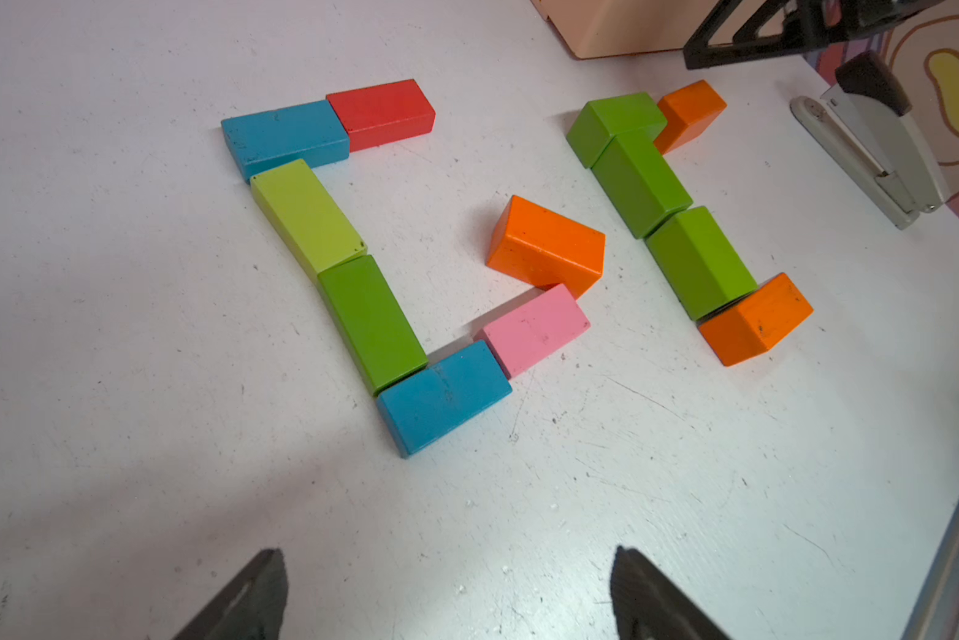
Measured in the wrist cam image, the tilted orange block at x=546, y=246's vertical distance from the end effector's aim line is 3.0 centimeters up.
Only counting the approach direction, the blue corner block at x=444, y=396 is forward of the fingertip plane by 9.6 centimeters.
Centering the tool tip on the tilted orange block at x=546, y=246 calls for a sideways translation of 5.4 centimeters to the right.
